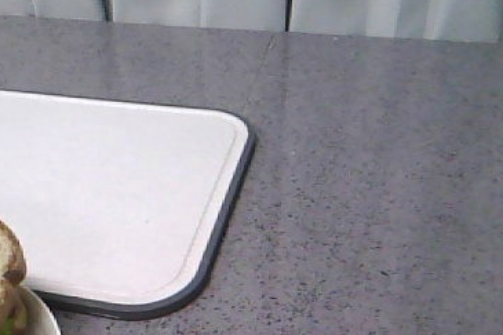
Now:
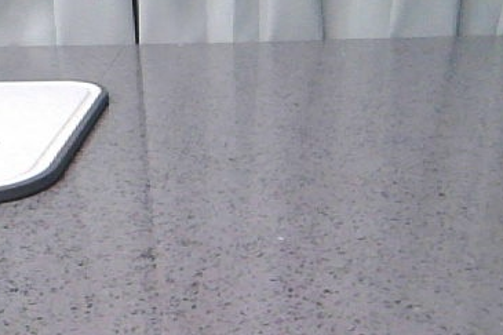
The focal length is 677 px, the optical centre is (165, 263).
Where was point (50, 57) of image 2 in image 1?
[194, 49]
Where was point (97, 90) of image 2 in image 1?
[244, 131]
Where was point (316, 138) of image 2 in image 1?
[479, 245]
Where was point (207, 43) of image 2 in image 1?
[364, 37]
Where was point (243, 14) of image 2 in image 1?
[411, 6]
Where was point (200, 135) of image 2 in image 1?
[351, 222]
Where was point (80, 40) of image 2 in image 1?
[226, 22]
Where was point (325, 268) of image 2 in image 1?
out of view
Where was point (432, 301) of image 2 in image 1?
out of view
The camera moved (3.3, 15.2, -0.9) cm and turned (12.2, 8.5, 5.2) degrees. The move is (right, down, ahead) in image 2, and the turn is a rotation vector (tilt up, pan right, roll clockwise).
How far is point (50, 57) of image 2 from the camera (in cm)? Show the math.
Match in image 1: (194, 49)
Lens distortion: small
Corrected for the turn = (194, 49) rotated by (-12.2, -8.5, -5.2) degrees = (81, 202)
Shift in y = 202 - 57 = 145 px
Pixels from centre = 202 - 263 = -61 px
Depth = (focal length * move down - pixels from centre * move ahead) / shift = (677 * 15.2 - (-61) * (-0.9)) / 145 = (10290.4 - 54.9) / 145 = 10235.5 / 145 = 70.6 cm
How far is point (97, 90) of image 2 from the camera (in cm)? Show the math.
Match in image 1: (244, 131)
Lens distortion: small
Corrected for the turn = (244, 131) rotated by (-12.2, -8.5, -5.2) degrees = (137, 275)
Shift in y = 275 - 90 = 185 px
Pixels from centre = 275 - 263 = 12 px
Depth = (focal length * move down - pixels from centre * move ahead) / shift = (677 * 15.2 - 12 * (-0.9)) / 185 = (10290.4 - (-10.8)) / 185 = 10301.2 / 185 = 55.7 cm
